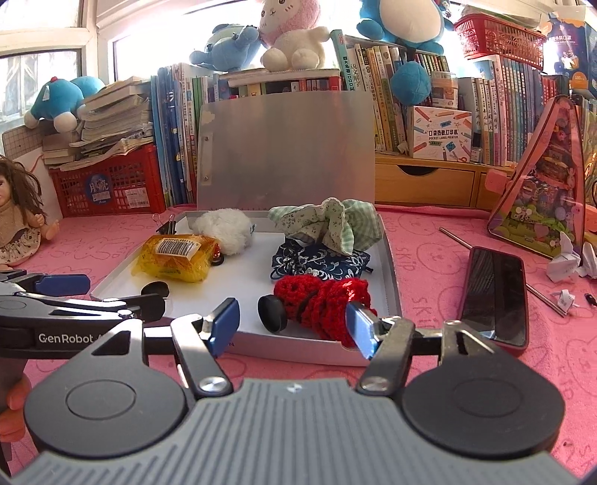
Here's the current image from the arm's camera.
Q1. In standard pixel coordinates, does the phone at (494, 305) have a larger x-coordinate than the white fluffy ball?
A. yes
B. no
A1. A

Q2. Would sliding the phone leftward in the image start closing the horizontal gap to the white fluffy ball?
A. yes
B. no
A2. A

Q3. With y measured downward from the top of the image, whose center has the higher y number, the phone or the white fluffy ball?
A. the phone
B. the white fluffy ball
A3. A

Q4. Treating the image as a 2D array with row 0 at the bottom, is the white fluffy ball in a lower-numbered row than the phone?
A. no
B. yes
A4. A

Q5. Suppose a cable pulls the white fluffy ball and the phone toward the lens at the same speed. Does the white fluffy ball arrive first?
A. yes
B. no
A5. B

